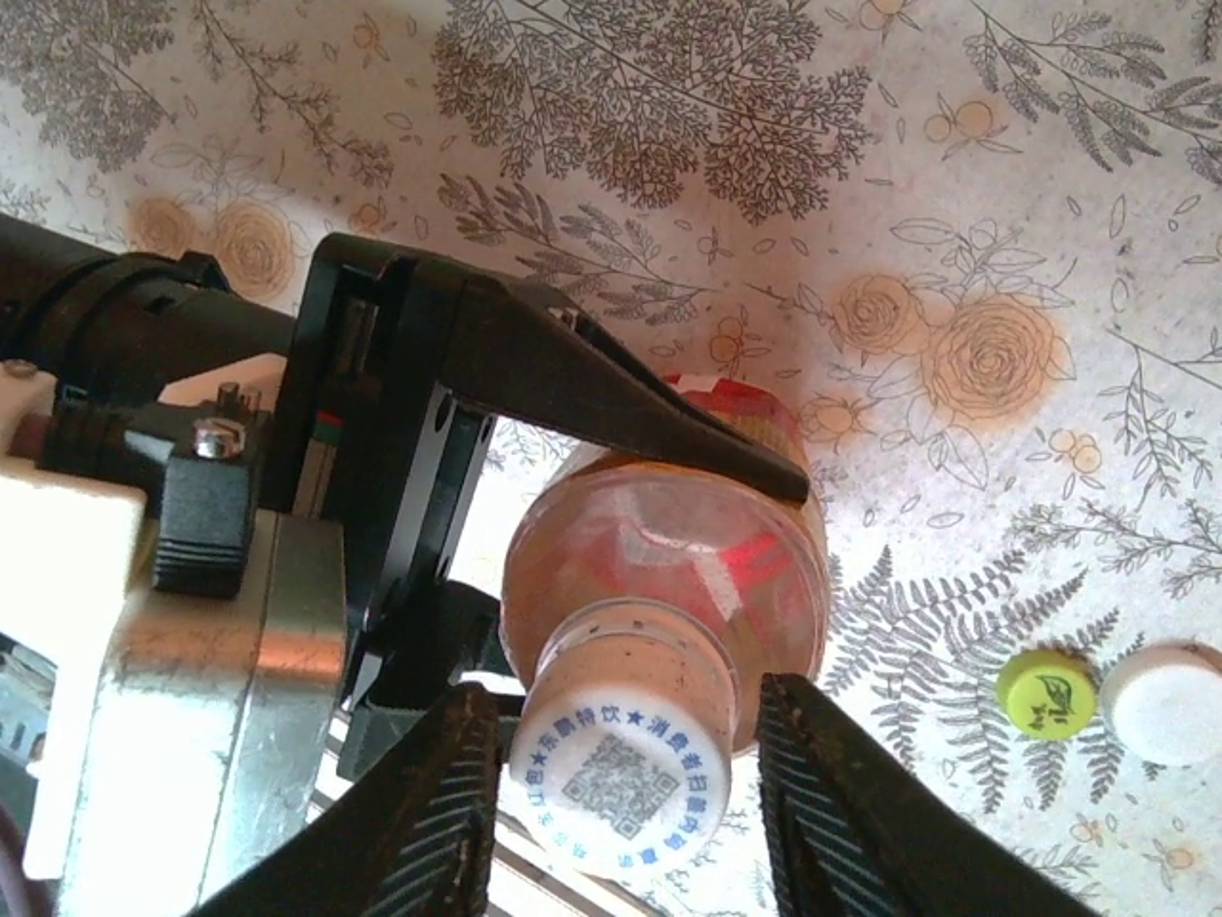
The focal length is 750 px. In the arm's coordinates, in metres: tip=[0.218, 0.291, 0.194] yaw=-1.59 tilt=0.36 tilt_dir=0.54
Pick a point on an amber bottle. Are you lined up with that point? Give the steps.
Amber bottle: pixel (678, 554)
Where the gripper would land: (629, 714)
Gap right in the image ≈ 0.001 m
Gap up in the image ≈ 0.009 m
Image right, in the arm's axes = (cos(yaw), sin(yaw)) = (cos(-1.59), sin(-1.59)) = (-0.019, -1.000)
Image up, in the arm's axes = (-sin(yaw), cos(yaw)) = (1.000, -0.019)
Move = gap right × image right + gap up × image up = 0.001 × (-0.019, -1.000) + 0.009 × (1.000, -0.019) = (0.009, -0.001) m
New position = tip + move = (0.218, 0.291) + (0.009, -0.001) = (0.227, 0.290) m
Length of the move = √(0.009² + (-0.001)²) = 0.009 m
Lined up (within 0.02 m)? 0.009 < 0.02, so yes
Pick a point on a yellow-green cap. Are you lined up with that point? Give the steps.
Yellow-green cap: pixel (1045, 690)
Where the gripper would land: (629, 714)
Gap right in the image ≈ 0.112 m
Gap up in the image ≈ -0.076 m (as if seen from straight overhead; perspective puts the point's pixel above the landing spot)
Image right, in the arm's axes = (cos(yaw), sin(yaw)) = (cos(-1.59), sin(-1.59)) = (-0.019, -1.000)
Image up, in the arm's axes = (-sin(yaw), cos(yaw)) = (1.000, -0.019)
Move = gap right × image right + gap up × image up = 0.112 × (-0.019, -1.000) + (-0.076) × (1.000, -0.019) = (-0.078, -0.111) m
New position = tip + move = (0.218, 0.291) + (-0.078, -0.111) = (0.140, 0.180) m
Length of the move = √((-0.078)² + (-0.111)²) = 0.136 m
Lined up (within 0.02 m)? 0.136 ≥ 0.02, so no
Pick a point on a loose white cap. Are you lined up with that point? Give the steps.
Loose white cap: pixel (1165, 703)
Where the gripper would land: (629, 714)
Gap right in the image ≈ 0.152 m
Gap up in the image ≈ -0.079 m
Image right, in the arm's axes = (cos(yaw), sin(yaw)) = (cos(-1.59), sin(-1.59)) = (-0.019, -1.000)
Image up, in the arm's axes = (-sin(yaw), cos(yaw)) = (1.000, -0.019)
Move = gap right × image right + gap up × image up = 0.152 × (-0.019, -1.000) + (-0.079) × (1.000, -0.019) = (-0.082, -0.150) m
New position = tip + move = (0.218, 0.291) + (-0.082, -0.150) = (0.136, 0.141) m
Length of the move = √((-0.082)² + (-0.150)²) = 0.171 m
Lined up (within 0.02 m)? 0.171 ≥ 0.02, so no
